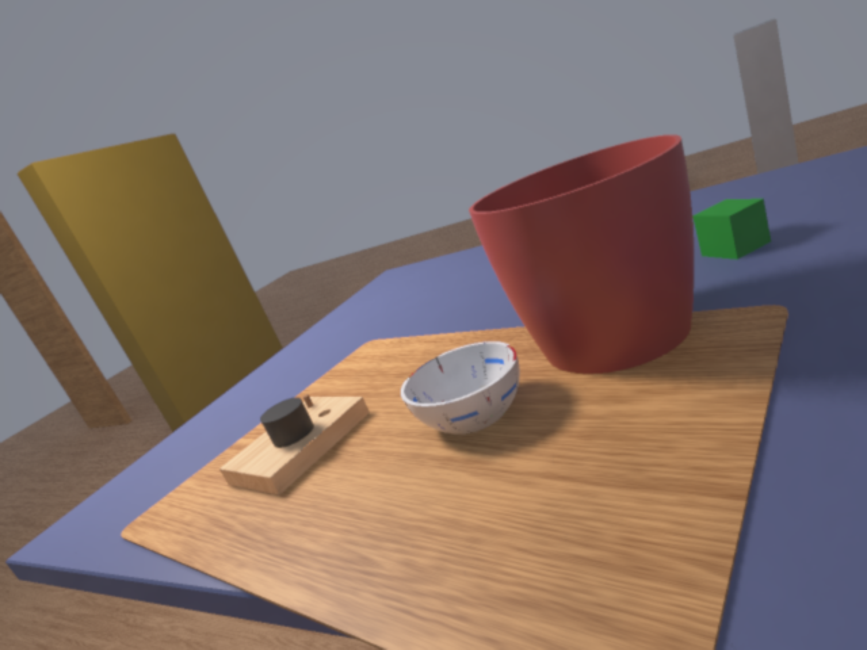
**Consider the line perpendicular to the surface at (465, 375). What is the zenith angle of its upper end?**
60°

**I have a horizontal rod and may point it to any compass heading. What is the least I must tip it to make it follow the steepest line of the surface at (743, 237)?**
90°

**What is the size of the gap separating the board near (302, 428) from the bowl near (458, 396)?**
8 centimetres

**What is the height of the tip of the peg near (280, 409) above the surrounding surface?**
3 centimetres

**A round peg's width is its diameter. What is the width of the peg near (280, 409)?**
4 centimetres

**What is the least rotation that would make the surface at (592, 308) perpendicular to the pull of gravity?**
80°

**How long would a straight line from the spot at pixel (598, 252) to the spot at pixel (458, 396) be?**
18 centimetres

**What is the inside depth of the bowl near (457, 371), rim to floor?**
4 centimetres

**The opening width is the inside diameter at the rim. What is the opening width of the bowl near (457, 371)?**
9 centimetres

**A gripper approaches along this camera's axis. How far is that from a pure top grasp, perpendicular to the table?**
72°

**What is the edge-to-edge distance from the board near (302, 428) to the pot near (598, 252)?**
17 centimetres

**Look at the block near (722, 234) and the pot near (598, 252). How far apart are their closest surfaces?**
10 centimetres

